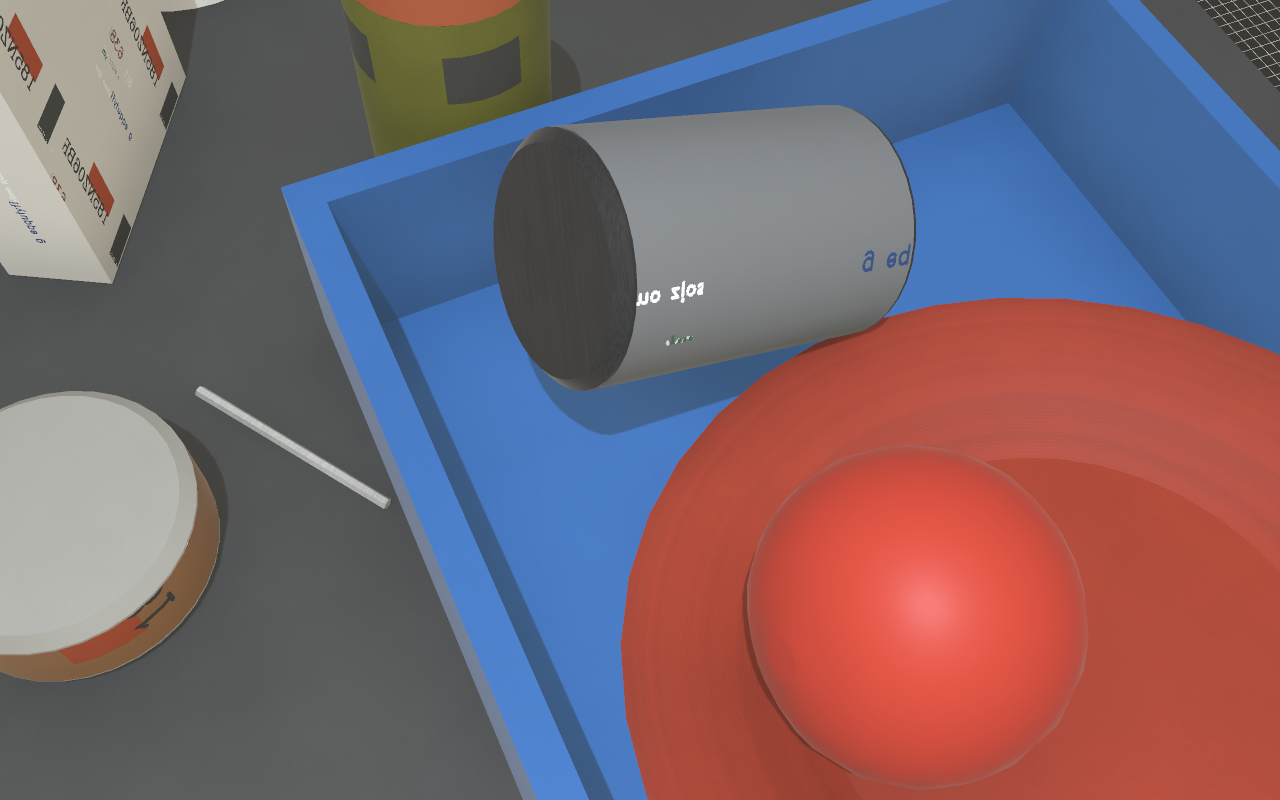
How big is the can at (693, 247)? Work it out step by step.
Physical span ≈ 12.5 cm
Opposite edges: (496, 264), (915, 230)
Apparent span = √((915 − 496)² + (264 − 230)²) = 420 px
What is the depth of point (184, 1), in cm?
49.7
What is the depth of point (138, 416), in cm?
36.7
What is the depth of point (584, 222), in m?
0.311
